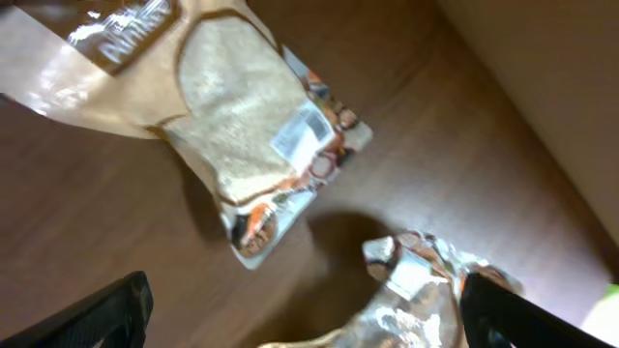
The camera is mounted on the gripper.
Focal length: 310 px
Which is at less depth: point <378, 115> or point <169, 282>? point <169, 282>
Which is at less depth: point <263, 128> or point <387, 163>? point <263, 128>
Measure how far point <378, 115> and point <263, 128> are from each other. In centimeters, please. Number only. 11.3
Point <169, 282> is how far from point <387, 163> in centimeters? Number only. 21.0
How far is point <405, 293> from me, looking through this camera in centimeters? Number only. 24.6
